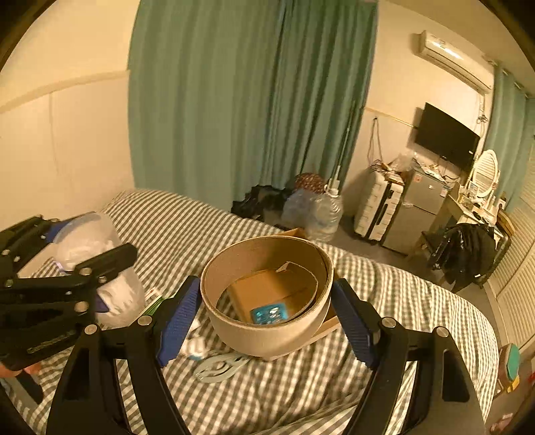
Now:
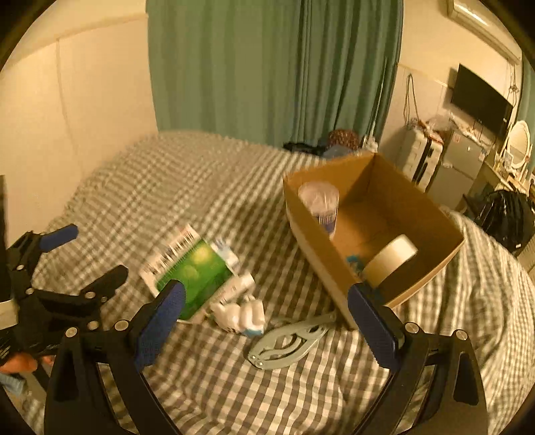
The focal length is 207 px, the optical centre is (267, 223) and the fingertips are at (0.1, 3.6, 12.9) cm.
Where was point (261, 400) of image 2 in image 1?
[200, 401]
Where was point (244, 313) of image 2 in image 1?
[190, 344]
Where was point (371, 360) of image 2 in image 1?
[279, 384]
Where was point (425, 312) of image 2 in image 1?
[331, 352]
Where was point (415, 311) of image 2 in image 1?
[320, 351]
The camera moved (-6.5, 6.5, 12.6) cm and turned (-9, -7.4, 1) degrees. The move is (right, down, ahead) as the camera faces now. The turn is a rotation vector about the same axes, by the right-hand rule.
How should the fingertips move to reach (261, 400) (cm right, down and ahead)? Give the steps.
In image 1: (200, 401)
Lens distortion: too large to triangulate
Depth by eye ≈ 15.6 cm
Right of the camera ≈ -0.6 cm
Down from the camera ≈ 18.3 cm
From the fingertips = (right, down, depth) - fingertips = (-0.6, 18.3, 15.6) - (0.1, 3.6, 12.9) = (-0.7, 14.7, 2.7) cm
Would closing now pinch that exact spot? no
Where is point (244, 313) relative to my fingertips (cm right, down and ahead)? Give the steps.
In image 1: (190, 344)
Lens distortion: too large to triangulate
Depth by eye ≈ 21.4 cm
Right of the camera ≈ -2.6 cm
Down from the camera ≈ 10.0 cm
From the fingertips = (right, down, depth) - fingertips = (-2.6, 10.0, 21.4) - (0.1, 3.6, 12.9) = (-2.7, 6.4, 8.5) cm
Would closing now pinch that exact spot? no
